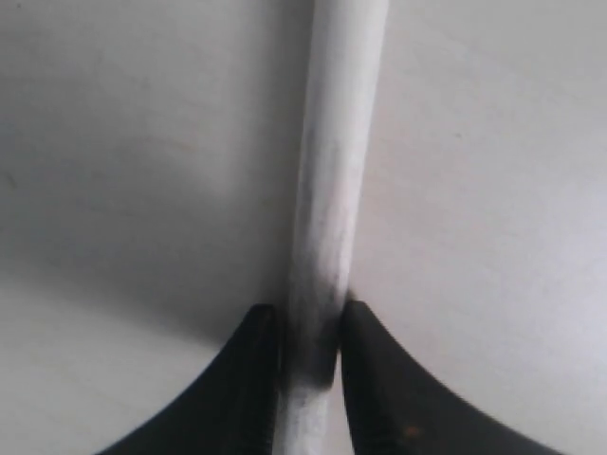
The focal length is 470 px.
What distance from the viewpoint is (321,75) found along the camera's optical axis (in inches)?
3.72

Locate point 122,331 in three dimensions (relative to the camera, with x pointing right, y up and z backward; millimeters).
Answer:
(-47, -32, -123)

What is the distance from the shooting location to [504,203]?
110 millimetres

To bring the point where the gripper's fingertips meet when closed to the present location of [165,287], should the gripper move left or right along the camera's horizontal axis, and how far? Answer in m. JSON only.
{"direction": "left", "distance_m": 0.036}

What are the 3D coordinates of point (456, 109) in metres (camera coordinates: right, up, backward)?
(0.034, 0.022, -0.102)

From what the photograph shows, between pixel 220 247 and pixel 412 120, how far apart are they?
54mm

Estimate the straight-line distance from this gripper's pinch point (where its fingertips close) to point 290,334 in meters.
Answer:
0.008

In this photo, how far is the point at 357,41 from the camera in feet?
0.300

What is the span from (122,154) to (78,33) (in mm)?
26

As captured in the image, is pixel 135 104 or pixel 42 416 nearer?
pixel 135 104

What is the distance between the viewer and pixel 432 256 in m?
0.115

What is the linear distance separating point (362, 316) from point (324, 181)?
0.032m

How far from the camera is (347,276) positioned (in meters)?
0.111

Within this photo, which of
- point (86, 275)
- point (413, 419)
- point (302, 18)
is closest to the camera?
point (413, 419)

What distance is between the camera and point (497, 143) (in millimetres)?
105

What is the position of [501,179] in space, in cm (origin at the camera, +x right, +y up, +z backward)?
(4.6, 0.7, -10.8)

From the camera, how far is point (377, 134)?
0.104 meters

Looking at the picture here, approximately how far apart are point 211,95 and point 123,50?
20 mm

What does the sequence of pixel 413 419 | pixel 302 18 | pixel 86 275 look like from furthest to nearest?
1. pixel 86 275
2. pixel 302 18
3. pixel 413 419

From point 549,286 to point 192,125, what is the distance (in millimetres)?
95

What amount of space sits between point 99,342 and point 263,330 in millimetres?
52

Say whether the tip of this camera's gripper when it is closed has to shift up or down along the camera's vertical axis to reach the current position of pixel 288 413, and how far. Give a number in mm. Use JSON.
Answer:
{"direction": "down", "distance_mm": 18}

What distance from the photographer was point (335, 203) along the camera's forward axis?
0.102 m

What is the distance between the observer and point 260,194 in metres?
0.109

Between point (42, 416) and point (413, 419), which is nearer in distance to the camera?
point (413, 419)

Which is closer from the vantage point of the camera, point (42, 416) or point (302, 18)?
point (302, 18)

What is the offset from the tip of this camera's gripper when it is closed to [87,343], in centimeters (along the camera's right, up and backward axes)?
(-5.8, -0.2, -0.4)
